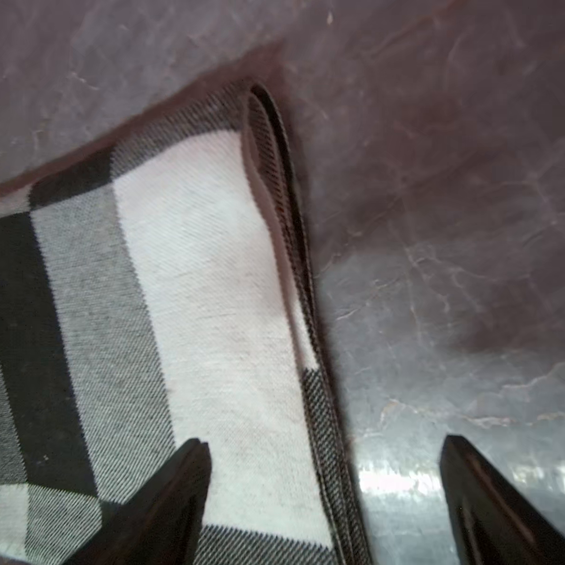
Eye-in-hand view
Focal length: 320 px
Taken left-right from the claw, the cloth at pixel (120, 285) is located 108 mm to the left.
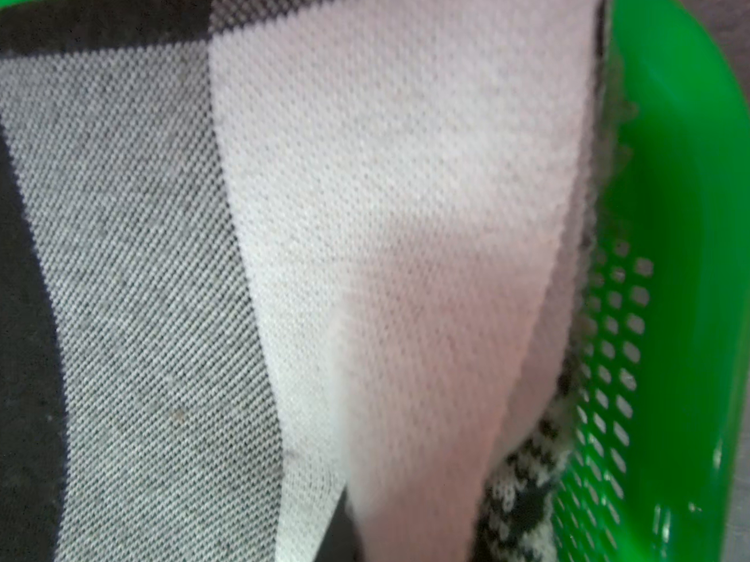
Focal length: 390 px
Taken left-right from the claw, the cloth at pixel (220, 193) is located 36 mm to the left.
